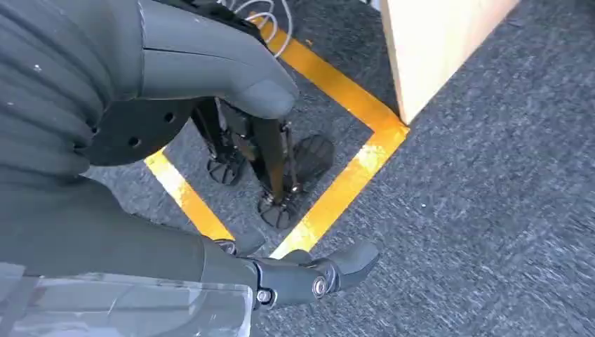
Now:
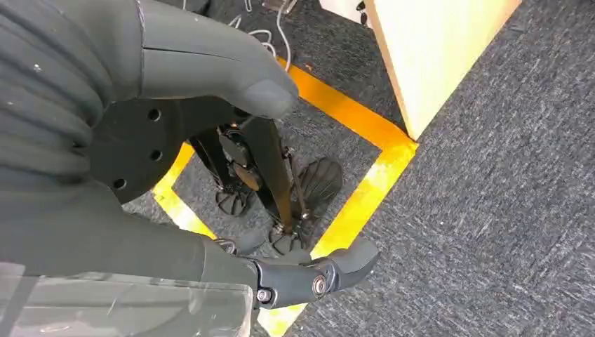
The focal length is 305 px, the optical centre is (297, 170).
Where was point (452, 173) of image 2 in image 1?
[438, 159]
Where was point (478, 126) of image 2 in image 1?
[468, 116]
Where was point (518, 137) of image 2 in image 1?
[503, 130]
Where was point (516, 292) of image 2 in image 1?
[482, 272]
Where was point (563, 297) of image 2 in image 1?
[523, 278]
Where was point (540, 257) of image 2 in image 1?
[508, 242]
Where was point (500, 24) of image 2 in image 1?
[500, 17]
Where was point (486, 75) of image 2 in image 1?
[481, 67]
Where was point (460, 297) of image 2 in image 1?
[433, 273]
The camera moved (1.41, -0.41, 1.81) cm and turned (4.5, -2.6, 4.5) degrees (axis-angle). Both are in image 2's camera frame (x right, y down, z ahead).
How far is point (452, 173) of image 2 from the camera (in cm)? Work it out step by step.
Match in image 1: (438, 159)
Lens distortion: small
Corrected for the turn = (438, 159) rotated by (-4.5, 2.6, -4.5) degrees = (455, 171)
Disparity in x = 455 - 452 = 3 px, too small to triangulate
Depth ≈ 60.5 cm
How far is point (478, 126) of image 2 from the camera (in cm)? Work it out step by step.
Match in image 1: (468, 116)
Lens distortion: small
Corrected for the turn = (468, 116) rotated by (-4.5, 2.6, -4.5) degrees = (480, 125)
Disparity in x = 480 - 478 = 2 px, too small to triangulate
Depth ≈ 60.5 cm
